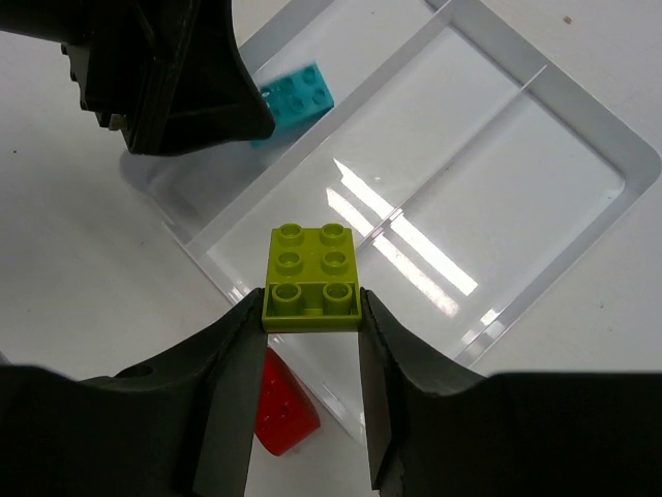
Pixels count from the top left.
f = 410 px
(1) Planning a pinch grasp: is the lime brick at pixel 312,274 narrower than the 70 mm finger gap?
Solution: Yes.
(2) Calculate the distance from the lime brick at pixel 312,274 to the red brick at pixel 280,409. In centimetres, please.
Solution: ~14.3 cm.
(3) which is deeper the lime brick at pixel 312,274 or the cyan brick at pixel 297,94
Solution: The cyan brick.
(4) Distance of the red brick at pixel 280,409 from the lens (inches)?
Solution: ~9.9 in.
